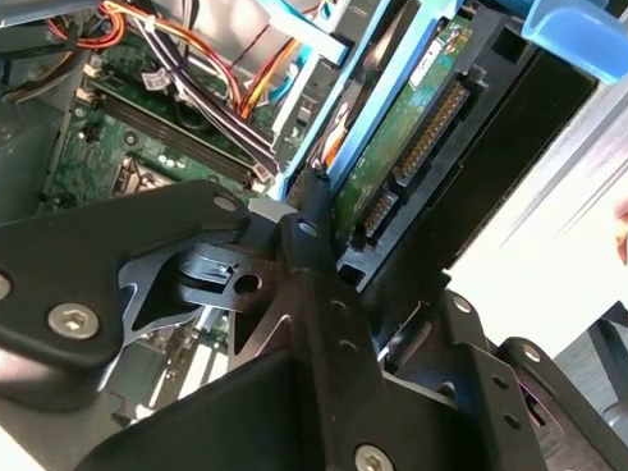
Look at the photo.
Question: So is point (614, 122) further from the camera than 57cm, would you say? True or false?
Answer: false

Question: Report the depth value at point (344, 222). (Unit: cm)
Answer: roughly 13.3cm

Question: For this photo, is point (54, 225) or point (592, 360) closer to the camera?
Answer: point (54, 225)

Question: What is the direct line distance between point (204, 225) and point (54, 225) in cm?
Answer: roughly 2.9cm

